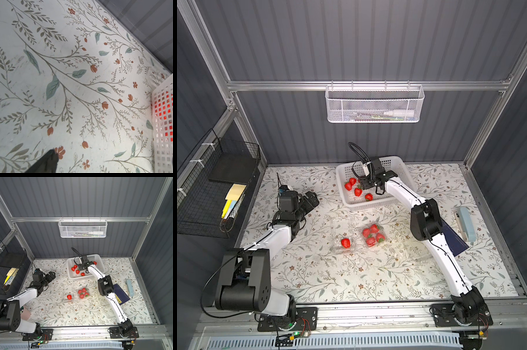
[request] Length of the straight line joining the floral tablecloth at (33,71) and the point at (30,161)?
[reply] I get 11.5 cm.
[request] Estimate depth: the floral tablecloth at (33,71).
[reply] Approximately 20.8 cm.
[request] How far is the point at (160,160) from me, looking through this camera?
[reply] Close to 22.0 cm.
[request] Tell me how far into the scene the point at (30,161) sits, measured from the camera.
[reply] The depth is 17.2 cm.
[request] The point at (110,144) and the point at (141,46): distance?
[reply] Around 28.3 cm.
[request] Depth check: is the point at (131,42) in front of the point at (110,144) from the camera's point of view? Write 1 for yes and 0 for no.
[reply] 0
